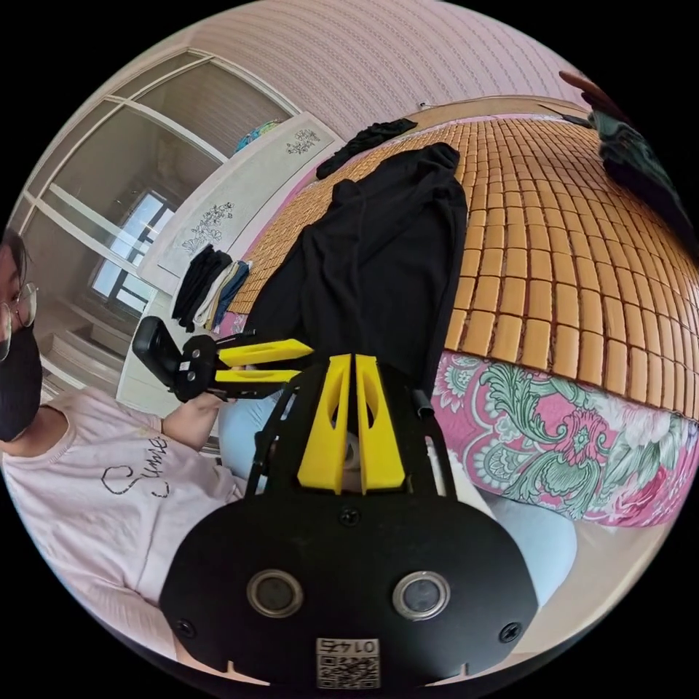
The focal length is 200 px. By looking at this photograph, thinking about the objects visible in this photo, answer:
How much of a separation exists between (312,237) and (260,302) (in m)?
0.196

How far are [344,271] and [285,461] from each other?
11.16 inches

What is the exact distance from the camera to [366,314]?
0.800ft

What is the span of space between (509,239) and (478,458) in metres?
0.228

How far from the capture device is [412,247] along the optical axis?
24.4cm

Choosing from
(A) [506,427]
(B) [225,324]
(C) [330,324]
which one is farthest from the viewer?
(B) [225,324]

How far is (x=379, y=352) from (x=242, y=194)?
4.743 ft

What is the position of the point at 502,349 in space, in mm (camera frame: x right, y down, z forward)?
(124, -6, 141)

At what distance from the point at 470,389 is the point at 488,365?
0.084 ft

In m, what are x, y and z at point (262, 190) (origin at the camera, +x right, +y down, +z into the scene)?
(-0.588, -1.096, 1.005)

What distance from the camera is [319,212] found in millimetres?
535

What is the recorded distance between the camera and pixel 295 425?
74 mm

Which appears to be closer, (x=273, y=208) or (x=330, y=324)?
(x=330, y=324)

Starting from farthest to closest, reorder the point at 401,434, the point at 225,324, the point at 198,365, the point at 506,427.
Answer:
1. the point at 225,324
2. the point at 198,365
3. the point at 506,427
4. the point at 401,434

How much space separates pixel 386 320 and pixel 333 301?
0.300 ft

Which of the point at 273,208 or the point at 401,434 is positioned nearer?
the point at 401,434

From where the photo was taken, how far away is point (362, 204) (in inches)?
14.55

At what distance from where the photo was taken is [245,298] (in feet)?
1.932

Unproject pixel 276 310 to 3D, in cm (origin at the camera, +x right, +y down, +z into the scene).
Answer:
(-15.1, -9.3, 38.6)

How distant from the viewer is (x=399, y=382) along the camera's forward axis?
0.309ft

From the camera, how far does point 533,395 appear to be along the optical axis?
0.119 metres

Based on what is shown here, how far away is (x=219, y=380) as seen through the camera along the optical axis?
18.4 centimetres

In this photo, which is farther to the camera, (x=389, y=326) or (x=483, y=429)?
(x=389, y=326)
